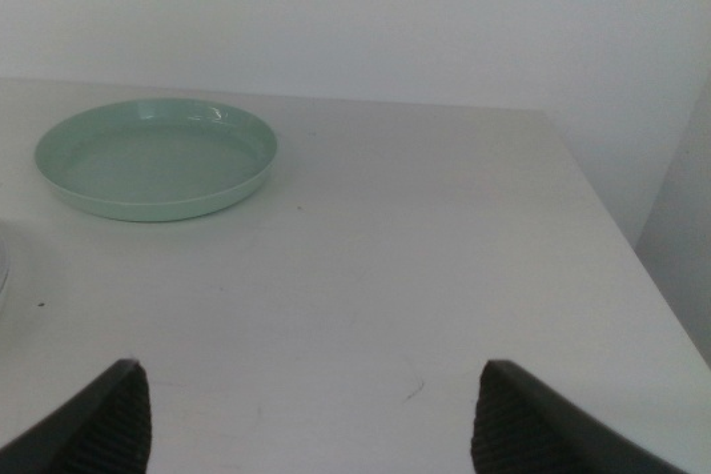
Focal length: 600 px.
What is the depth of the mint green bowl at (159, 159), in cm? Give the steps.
Physical size ≈ 17.5 cm
Opposite edges: (36, 159), (270, 159)
Size in pixels = 270 − 36 = 234 px
Depth = focal length × physical size ÷ size in pixels = 600 × 17.5 ÷ 234 = 44.9 cm
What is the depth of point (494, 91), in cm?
59.9
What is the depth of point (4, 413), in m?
0.28
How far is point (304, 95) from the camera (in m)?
0.61
